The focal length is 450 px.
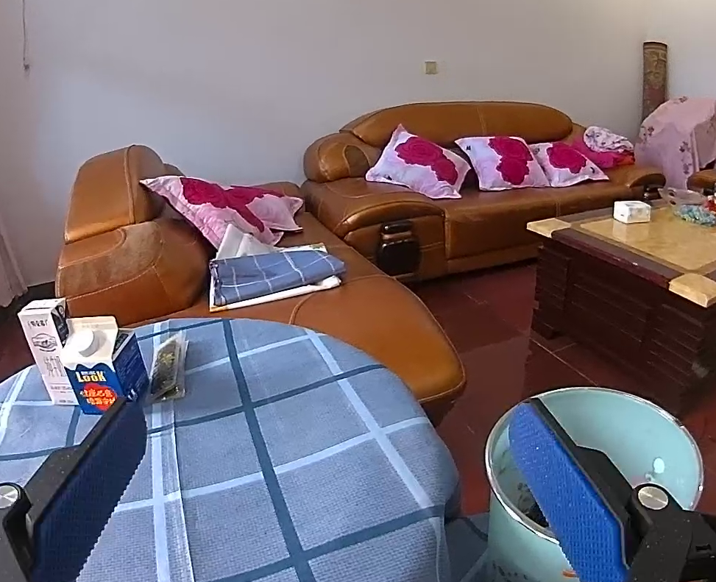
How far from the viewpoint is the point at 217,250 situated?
4.807ft

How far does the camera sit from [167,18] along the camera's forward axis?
2.131 meters

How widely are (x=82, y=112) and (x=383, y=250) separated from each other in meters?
1.902

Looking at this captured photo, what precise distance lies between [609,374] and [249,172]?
2.205 meters

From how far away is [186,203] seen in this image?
1457mm

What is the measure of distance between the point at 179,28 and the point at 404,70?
4.808ft

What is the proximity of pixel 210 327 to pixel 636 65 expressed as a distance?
469.8 cm

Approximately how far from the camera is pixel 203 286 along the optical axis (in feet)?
4.429

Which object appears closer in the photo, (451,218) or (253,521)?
(253,521)

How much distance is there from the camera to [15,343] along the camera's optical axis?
5.888 feet

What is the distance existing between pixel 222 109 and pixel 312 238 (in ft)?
3.983

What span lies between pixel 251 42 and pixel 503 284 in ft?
6.505

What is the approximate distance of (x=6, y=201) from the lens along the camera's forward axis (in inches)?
82.36

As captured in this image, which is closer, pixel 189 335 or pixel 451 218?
pixel 189 335

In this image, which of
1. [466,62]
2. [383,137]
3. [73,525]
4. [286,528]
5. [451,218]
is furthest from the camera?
[466,62]

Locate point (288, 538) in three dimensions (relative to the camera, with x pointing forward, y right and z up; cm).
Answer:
(30.6, -5.0, -18.9)

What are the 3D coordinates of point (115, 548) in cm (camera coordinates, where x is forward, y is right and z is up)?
(28.8, -19.2, -21.3)

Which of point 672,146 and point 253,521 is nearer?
point 253,521

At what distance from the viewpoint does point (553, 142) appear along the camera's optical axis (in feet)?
8.946

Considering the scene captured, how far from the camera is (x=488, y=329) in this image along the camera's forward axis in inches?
70.61

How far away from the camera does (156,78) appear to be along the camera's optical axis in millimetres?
2238

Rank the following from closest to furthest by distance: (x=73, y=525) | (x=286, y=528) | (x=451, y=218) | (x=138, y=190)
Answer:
1. (x=73, y=525)
2. (x=286, y=528)
3. (x=138, y=190)
4. (x=451, y=218)

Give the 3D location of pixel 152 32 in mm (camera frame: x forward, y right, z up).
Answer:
(2130, -1173, 1506)
